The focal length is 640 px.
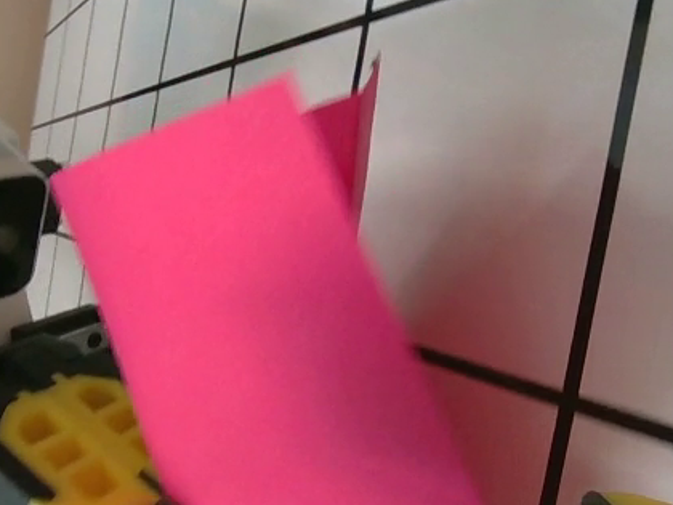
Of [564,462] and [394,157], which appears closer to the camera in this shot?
[564,462]

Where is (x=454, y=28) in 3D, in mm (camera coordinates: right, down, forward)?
(33, -62, 177)

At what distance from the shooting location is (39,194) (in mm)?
176

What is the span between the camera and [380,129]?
198 millimetres

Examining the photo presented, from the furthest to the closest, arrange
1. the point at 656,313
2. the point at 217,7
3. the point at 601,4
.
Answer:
the point at 217,7 → the point at 601,4 → the point at 656,313

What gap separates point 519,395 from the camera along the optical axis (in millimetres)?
140

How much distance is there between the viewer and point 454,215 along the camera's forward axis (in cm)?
16.6

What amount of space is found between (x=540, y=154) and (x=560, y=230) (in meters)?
0.02

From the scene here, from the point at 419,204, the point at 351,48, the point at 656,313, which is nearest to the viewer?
the point at 656,313

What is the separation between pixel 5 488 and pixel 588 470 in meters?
0.13

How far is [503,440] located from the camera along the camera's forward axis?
0.465 feet

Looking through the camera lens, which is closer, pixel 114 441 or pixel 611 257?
pixel 611 257

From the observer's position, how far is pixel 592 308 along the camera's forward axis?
5.09 inches

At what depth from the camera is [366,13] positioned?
0.21 m

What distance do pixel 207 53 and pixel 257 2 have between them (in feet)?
0.16

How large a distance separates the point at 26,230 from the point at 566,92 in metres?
0.14

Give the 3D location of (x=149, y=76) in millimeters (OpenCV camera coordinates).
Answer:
(-112, -105, 392)

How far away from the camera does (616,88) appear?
13.3 centimetres

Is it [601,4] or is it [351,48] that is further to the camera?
[351,48]

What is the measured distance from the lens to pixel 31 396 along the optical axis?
172 mm

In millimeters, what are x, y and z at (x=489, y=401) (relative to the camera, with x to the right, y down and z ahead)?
(36, 35, 147)

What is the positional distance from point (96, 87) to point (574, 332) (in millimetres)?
454

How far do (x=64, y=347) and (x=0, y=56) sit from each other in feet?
2.15
